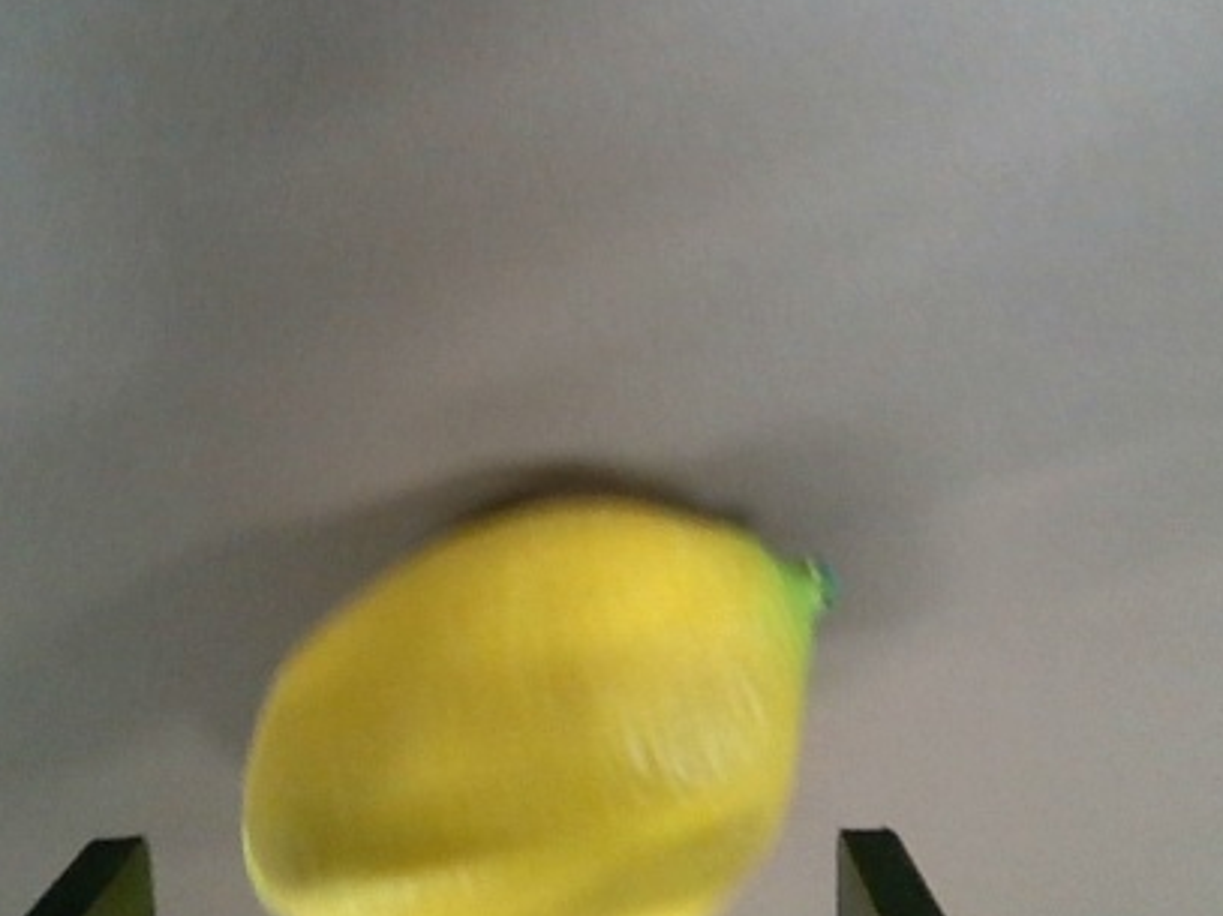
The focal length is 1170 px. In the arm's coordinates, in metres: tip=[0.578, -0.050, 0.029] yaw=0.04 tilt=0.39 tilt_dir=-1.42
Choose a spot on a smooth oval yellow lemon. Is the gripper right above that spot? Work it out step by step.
Smooth oval yellow lemon: pixel (533, 752)
Where the gripper would land: (498, 848)
Gap right in the image ≈ 0.005 m
Gap up in the image ≈ 0.031 m
Image right, in the arm's axes = (cos(yaw), sin(yaw)) = (cos(0.04), sin(0.04)) = (0.999, 0.040)
Image up, in the arm's axes = (-sin(yaw), cos(yaw)) = (-0.040, 0.999)
Move = gap right · image right + gap up · image up = 0.005 · (0.999, 0.040) + 0.031 · (-0.040, 0.999) = (0.004, 0.031) m
Goal = tip + move = (0.578, -0.050) + (0.004, 0.031) = (0.582, -0.019) m
Distance to move = √(0.004² + 0.031²) = 0.031 m
Lined up (within 0.02 m)? 0.031 ≥ 0.02, so no
